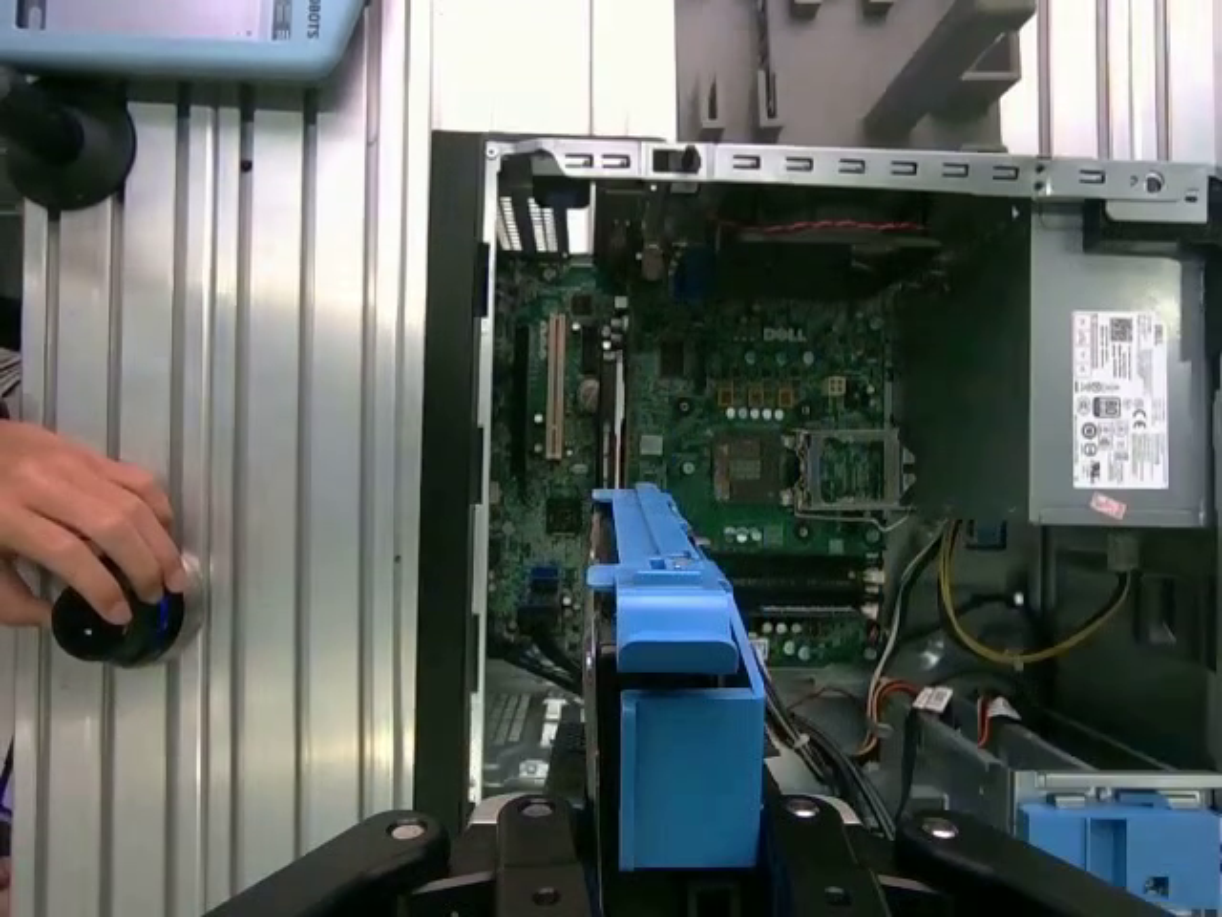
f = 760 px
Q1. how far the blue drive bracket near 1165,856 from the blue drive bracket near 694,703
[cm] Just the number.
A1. 32.3

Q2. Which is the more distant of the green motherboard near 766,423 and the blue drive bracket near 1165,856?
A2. green motherboard

